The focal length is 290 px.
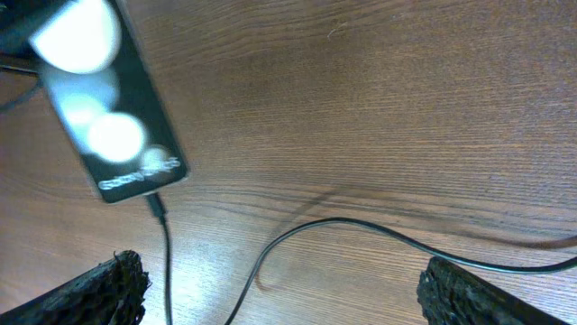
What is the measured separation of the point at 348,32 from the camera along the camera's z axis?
0.241 metres

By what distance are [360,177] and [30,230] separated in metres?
0.659

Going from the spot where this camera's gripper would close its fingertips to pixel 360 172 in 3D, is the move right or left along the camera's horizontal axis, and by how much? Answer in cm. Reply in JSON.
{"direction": "right", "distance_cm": 6.2}

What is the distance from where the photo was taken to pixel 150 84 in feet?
0.642

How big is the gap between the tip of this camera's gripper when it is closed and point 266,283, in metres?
0.225

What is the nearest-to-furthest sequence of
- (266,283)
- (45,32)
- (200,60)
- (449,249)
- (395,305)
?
(45,32), (449,249), (395,305), (266,283), (200,60)

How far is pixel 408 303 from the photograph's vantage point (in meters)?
0.233

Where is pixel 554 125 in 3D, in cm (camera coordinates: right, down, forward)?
(16.9, -2.2, 18.3)

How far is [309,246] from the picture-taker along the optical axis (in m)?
0.273

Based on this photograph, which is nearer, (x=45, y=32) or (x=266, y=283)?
(x=45, y=32)

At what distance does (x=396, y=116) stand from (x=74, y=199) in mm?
509

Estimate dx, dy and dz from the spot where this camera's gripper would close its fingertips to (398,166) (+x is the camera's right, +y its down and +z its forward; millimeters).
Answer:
(89, -31, 135)

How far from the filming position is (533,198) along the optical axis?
0.625ft

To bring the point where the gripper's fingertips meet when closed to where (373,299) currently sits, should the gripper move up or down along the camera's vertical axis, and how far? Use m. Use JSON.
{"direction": "down", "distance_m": 0.082}

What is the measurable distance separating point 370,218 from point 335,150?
0.209 ft

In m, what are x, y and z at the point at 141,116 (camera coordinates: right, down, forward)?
(-0.099, -0.031, 0.199)

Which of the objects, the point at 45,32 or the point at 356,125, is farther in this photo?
the point at 356,125

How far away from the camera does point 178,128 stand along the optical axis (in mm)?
347

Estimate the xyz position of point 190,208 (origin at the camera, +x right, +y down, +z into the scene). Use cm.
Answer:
(-11.2, 5.5, 34.5)

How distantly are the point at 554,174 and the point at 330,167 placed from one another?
0.151 meters

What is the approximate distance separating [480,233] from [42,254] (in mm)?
699

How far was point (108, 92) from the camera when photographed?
0.634ft

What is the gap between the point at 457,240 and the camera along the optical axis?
0.213m

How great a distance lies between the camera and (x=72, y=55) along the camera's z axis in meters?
0.185

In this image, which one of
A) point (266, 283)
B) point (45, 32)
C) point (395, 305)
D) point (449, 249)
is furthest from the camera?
point (266, 283)

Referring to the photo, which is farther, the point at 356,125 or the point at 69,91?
the point at 356,125

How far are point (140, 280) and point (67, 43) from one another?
171mm
